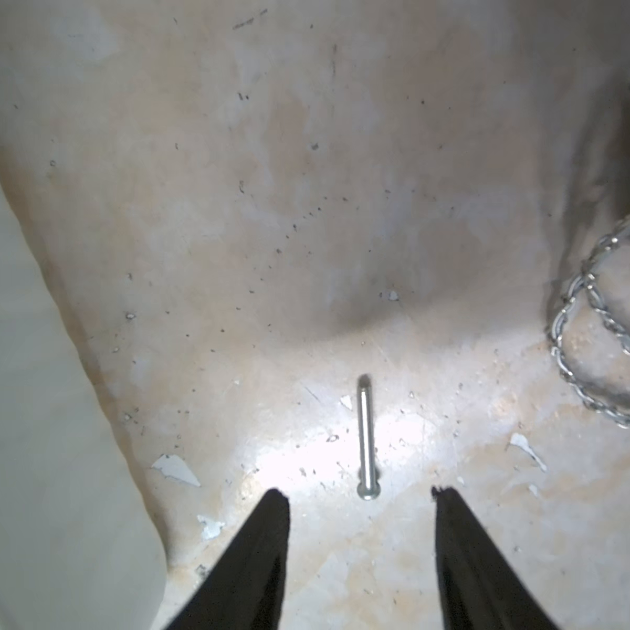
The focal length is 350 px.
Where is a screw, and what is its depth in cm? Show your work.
Pixel: (368, 489)
Edge pixels: (368, 376), (368, 500)
Size in the image = 500 - 376 = 124 px
Real size ≈ 5.0 cm
Distance from the camera = focal length * real size / size in the image = 350 * 5.0 / 124 = 14.1 cm
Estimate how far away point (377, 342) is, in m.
0.134
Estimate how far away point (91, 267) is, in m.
0.132
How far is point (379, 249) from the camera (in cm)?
12.7
